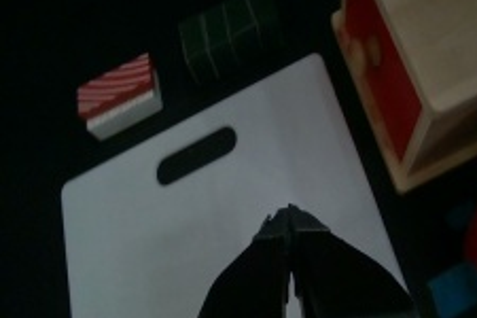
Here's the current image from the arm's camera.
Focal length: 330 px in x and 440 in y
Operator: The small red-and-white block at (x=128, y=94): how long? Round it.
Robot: 8 cm
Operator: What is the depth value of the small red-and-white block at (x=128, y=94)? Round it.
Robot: 31 cm
